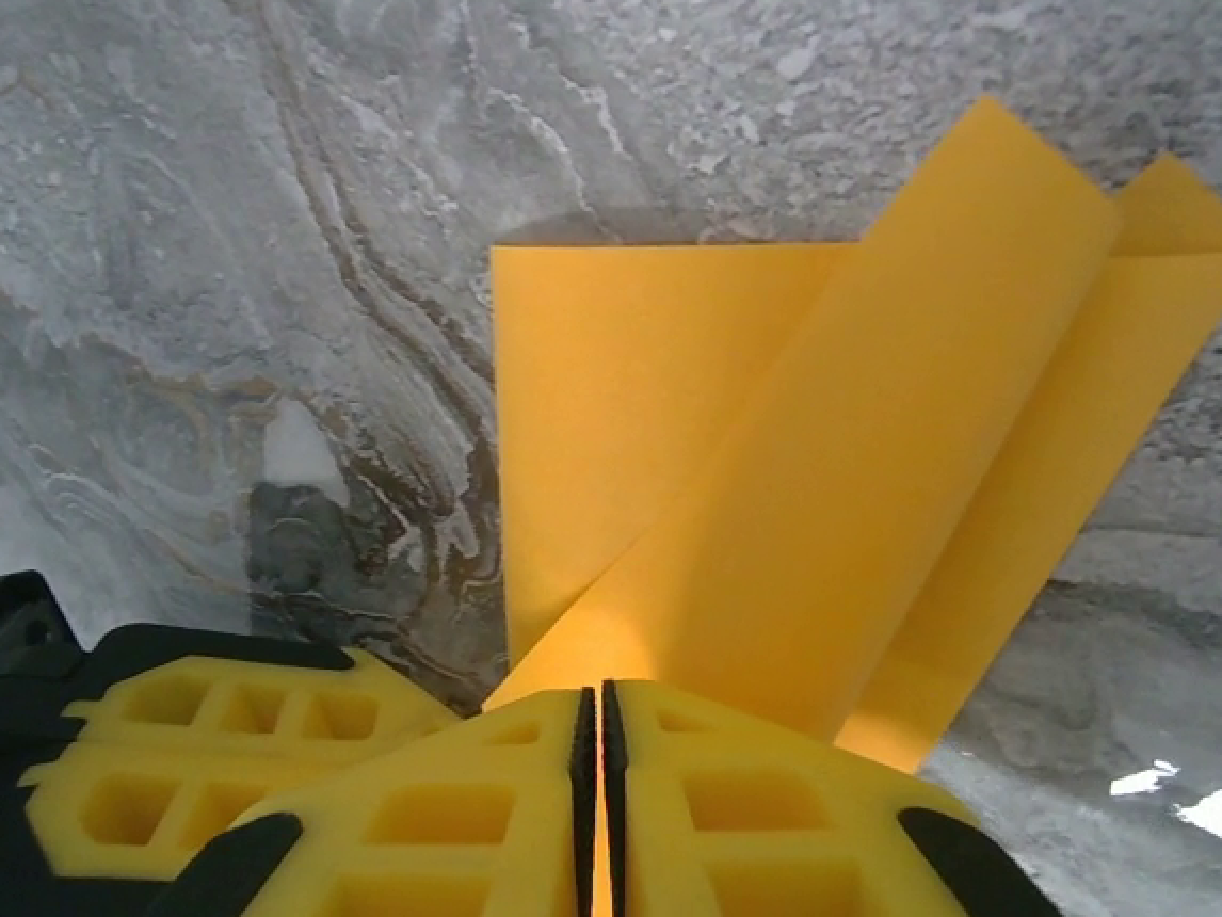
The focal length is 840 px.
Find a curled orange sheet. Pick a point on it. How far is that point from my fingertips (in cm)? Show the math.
Where the fingertips would meet: pixel (600, 723), depth ≈ 9.3 cm
Curled orange sheet: pixel (805, 470), depth ≈ 8.7 cm
Ahead = object depth - fingertip depth = 8.7 - 9.3 = -0.6 cm
Right of the fingertips ≈ 2.1 cm
Down from the fingertips ≈ -2.9 cm
Distance = √(ahead² + right² + down²) = √((-0.6)² + 2.1² + (-2.9)²) = 3.6 cm
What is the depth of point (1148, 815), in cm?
8.4
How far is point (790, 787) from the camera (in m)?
0.070
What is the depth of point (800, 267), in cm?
8.9
